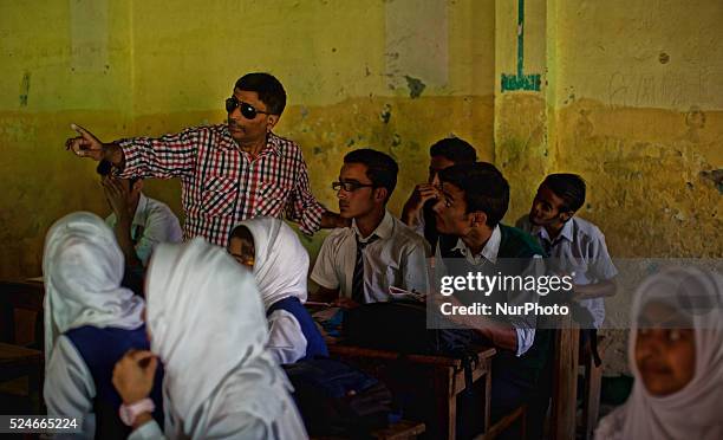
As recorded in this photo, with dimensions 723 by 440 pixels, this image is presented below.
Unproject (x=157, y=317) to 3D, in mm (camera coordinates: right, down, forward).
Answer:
(-468, 224, 2168)

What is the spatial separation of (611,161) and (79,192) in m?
3.51

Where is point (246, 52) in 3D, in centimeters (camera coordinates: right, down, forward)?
(-72, -105, 590)

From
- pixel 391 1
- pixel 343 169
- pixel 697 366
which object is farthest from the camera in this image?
pixel 391 1

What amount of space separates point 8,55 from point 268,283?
14.0ft

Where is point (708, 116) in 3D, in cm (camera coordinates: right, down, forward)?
(173, -52, 471)

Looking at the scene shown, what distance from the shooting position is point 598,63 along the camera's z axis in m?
4.93

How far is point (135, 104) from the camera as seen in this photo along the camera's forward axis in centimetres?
630

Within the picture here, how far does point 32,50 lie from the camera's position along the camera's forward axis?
640cm

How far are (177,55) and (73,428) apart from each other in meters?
4.22

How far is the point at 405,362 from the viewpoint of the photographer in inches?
128

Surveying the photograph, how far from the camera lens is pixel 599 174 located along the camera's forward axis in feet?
16.3

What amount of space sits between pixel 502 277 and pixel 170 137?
168 centimetres

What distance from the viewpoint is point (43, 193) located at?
21.1 feet

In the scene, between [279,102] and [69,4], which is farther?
[69,4]

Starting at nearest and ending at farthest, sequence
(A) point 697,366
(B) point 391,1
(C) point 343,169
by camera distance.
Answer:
(A) point 697,366 → (C) point 343,169 → (B) point 391,1

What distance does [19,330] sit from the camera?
6227 millimetres

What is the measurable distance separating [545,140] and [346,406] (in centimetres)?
267

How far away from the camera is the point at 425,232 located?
4617 millimetres

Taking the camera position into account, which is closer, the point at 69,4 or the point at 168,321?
the point at 168,321

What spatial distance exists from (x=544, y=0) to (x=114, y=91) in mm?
2957

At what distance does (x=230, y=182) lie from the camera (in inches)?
172

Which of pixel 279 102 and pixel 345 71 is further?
pixel 345 71
